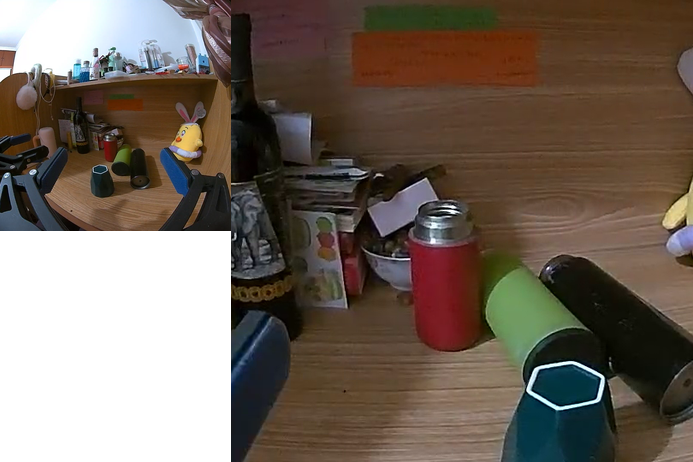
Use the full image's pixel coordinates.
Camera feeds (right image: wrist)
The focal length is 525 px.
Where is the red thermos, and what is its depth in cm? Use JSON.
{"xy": [443, 289], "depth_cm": 43.1}
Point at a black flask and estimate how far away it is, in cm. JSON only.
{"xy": [629, 338], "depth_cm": 38.5}
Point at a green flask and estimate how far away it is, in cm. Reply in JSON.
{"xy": [530, 320], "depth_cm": 40.1}
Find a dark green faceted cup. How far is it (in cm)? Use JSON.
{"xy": [559, 450], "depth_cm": 25.4}
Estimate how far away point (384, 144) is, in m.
0.601
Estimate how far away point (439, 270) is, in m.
0.427
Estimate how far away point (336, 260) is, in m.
0.502
